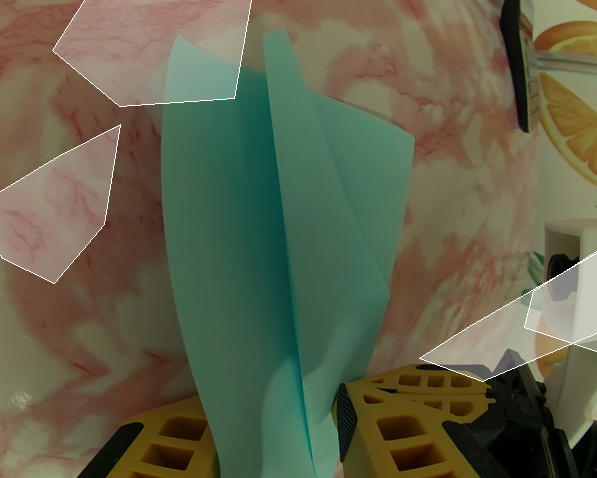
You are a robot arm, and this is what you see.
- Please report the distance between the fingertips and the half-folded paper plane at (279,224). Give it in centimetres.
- 5.1 centimeters
